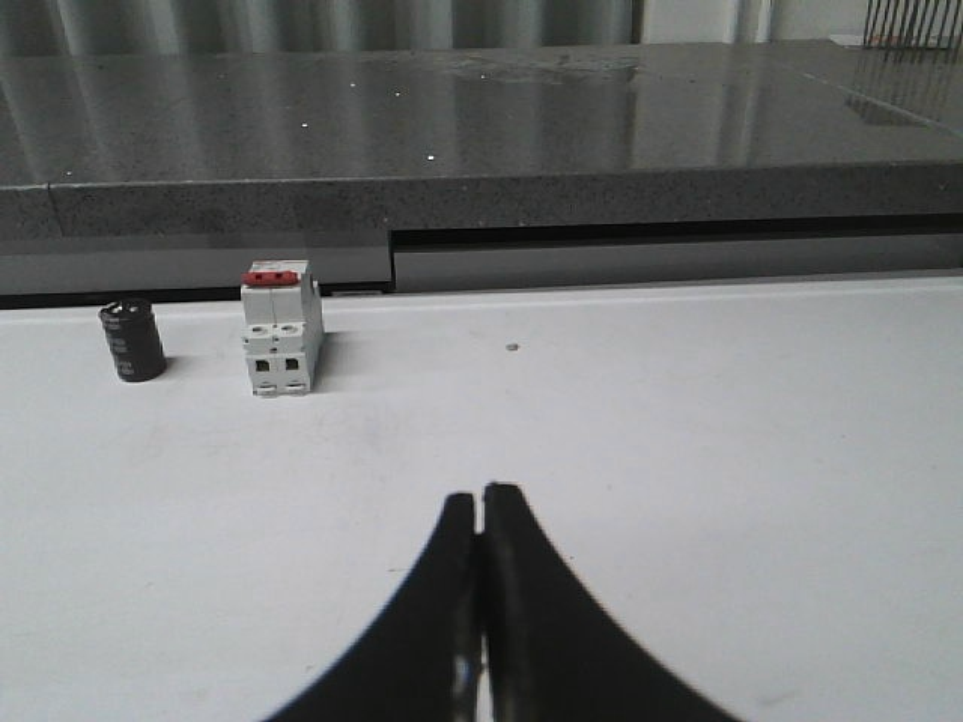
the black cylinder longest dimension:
5.2 centimeters
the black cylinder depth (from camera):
47.0 centimeters
